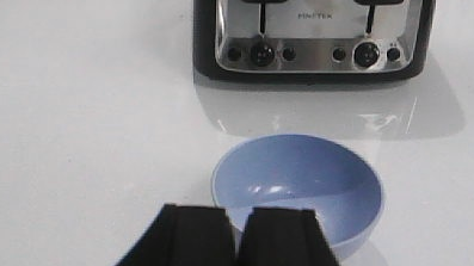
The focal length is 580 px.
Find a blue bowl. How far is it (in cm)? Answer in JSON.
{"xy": [293, 172], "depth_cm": 51.5}
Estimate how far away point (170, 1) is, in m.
0.843
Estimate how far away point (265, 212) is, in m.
0.112
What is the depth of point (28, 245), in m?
0.475
